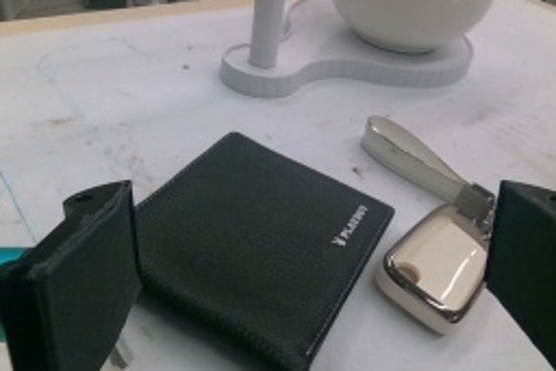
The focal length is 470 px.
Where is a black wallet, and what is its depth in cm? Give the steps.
Pixel: (259, 233)
Endpoints: (150, 195), (342, 300)
Span in the image = √((342 − 150)² + (300 − 195)²) = 219 px
Actual span ≈ 9.7 cm
Depth = focal length × actual span / span in the image = 470 × 9.7 / 219 = 20.8 cm
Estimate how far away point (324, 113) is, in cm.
32.1
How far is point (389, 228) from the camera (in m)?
0.242
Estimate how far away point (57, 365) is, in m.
0.068
